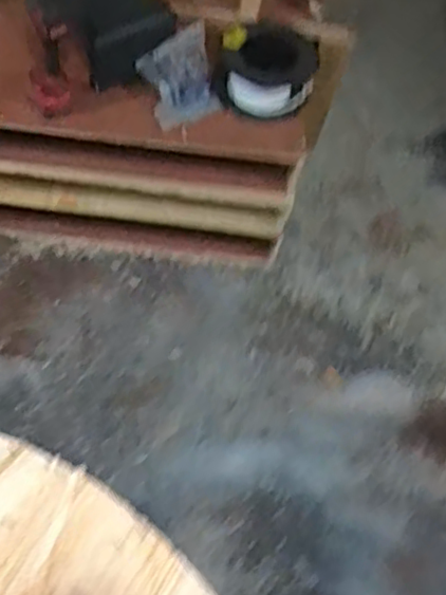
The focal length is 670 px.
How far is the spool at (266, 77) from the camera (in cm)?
149.7
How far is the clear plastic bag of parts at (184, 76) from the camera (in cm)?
152.6
